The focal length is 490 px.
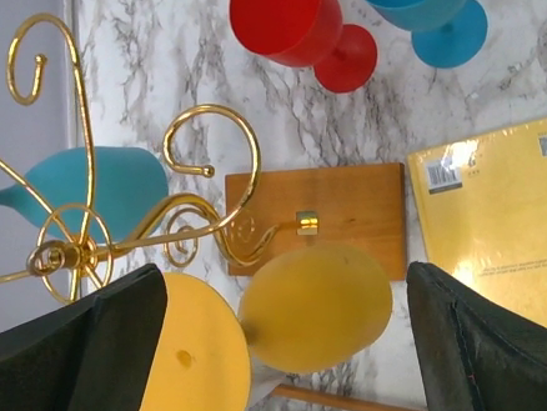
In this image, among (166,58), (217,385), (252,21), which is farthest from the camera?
(166,58)

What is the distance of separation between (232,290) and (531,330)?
53.4 centimetres

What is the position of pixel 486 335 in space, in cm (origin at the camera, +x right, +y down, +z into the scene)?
(3.9, 2.4, 8.7)

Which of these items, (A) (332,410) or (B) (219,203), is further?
(B) (219,203)

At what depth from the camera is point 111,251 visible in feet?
0.866

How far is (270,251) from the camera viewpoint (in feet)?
1.827

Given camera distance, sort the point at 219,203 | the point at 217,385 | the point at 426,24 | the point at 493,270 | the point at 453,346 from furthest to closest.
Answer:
the point at 219,203 > the point at 493,270 > the point at 426,24 > the point at 217,385 > the point at 453,346

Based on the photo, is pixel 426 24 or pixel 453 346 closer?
pixel 453 346

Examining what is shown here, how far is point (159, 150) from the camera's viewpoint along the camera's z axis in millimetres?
669

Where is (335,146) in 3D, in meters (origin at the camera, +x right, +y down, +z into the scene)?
(0.069, -0.065, 0.541)

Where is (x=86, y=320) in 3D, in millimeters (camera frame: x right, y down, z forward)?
(-38, 23, 102)

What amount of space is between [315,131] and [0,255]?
455 millimetres

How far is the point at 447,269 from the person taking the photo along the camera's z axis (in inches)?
18.39

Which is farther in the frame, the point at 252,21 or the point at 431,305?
the point at 252,21

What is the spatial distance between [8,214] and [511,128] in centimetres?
63.6

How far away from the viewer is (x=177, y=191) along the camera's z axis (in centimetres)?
65.2

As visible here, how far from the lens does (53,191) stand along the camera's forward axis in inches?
13.79

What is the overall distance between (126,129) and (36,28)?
0.208 metres

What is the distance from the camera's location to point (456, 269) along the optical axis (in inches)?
18.20

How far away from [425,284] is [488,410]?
4.7 centimetres

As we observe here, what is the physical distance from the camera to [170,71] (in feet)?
2.159

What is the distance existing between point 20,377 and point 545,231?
1.472ft

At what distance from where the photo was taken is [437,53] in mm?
478
